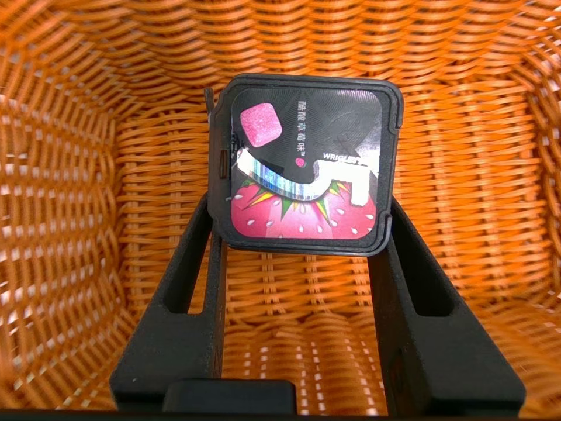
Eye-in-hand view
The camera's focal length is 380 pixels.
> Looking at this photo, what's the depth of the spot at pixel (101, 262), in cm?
Its depth is about 18.3 centimetres.
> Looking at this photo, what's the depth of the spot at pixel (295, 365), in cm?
Its depth is about 16.1 centimetres.
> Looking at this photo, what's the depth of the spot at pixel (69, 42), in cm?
Its depth is about 15.7 centimetres.
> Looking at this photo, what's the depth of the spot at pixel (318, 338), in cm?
Its depth is about 17.8 centimetres.
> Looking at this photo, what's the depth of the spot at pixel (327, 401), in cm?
Its depth is about 14.2 centimetres.
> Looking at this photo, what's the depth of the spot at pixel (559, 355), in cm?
Its depth is about 15.9 centimetres.
